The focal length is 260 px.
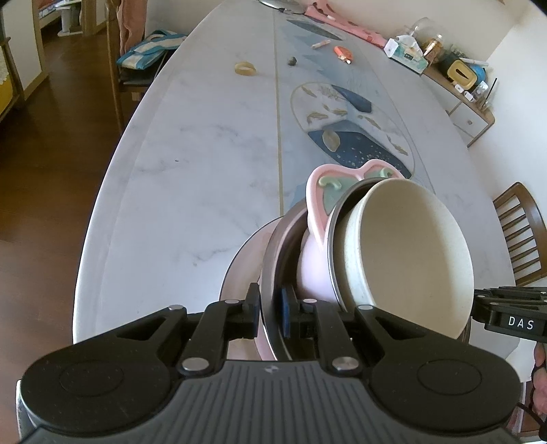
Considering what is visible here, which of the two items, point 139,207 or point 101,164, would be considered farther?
point 101,164

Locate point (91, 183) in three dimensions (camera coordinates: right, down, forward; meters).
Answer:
(-0.817, -0.201, 0.945)

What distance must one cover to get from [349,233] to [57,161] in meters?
1.415

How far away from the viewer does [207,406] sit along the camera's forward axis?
0.044 m

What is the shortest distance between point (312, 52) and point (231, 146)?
416mm

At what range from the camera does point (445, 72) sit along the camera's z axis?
0.881 m

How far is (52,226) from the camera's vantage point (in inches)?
31.62

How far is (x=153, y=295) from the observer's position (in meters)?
0.192

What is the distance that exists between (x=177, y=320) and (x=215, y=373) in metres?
0.032

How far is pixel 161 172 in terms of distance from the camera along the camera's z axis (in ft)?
0.802

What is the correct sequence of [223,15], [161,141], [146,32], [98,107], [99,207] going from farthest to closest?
1. [98,107]
2. [146,32]
3. [223,15]
4. [161,141]
5. [99,207]

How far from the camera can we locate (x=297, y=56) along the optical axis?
467 mm

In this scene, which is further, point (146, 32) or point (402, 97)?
point (146, 32)

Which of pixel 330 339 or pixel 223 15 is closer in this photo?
pixel 330 339

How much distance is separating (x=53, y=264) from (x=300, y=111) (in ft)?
3.448

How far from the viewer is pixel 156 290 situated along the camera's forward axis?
0.194 metres

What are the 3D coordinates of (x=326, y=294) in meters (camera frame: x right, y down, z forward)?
(0.027, 0.032, 0.118)

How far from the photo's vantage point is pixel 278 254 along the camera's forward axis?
138mm

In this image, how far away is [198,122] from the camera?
11.42 inches

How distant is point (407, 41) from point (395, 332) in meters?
1.048

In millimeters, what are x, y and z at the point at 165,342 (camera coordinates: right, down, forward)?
(-32, 35, 67)

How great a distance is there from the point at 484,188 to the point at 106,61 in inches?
89.02

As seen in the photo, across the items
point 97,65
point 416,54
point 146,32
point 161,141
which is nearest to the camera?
point 161,141
